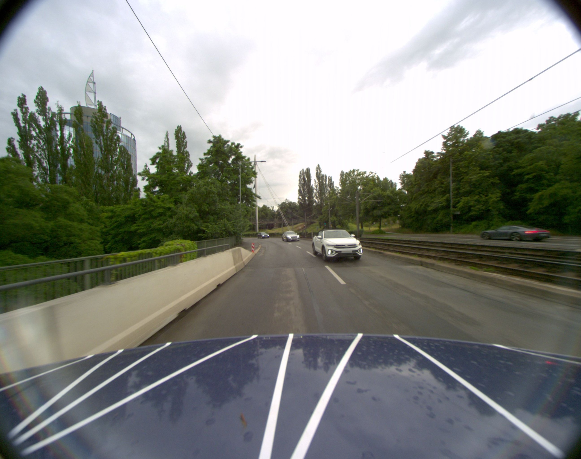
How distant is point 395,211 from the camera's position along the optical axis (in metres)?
40.6

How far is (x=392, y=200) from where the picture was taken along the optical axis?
41867mm

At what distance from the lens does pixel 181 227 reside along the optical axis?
18.3 m

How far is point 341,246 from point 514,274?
5961 millimetres

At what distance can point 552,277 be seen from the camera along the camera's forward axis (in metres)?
6.01

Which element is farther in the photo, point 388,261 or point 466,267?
point 388,261

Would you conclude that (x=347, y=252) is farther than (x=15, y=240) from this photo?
No

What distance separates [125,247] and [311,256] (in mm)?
22278

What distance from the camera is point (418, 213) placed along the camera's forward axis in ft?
120

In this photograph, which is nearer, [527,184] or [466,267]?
[466,267]

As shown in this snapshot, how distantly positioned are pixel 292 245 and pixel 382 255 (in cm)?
1205

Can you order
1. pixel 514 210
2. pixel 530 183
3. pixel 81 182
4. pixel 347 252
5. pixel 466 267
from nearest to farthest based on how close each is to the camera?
1. pixel 466 267
2. pixel 347 252
3. pixel 530 183
4. pixel 514 210
5. pixel 81 182

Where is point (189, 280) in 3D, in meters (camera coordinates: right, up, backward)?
(-2.29, -1.09, -4.60)

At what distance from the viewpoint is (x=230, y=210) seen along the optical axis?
20050 millimetres

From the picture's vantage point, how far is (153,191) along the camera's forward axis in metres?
26.8

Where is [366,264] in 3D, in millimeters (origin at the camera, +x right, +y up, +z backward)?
(3364, -1456, -9146)

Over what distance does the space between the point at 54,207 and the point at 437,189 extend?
42657mm

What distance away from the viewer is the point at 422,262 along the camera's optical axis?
862 centimetres

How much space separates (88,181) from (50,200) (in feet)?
111

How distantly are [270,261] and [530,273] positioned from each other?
10.0 m

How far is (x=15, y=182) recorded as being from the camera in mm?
10771

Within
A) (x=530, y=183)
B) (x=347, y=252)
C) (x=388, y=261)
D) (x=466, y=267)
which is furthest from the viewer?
(x=530, y=183)

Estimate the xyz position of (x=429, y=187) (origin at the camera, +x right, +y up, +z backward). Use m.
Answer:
(22.35, 7.14, -33.06)
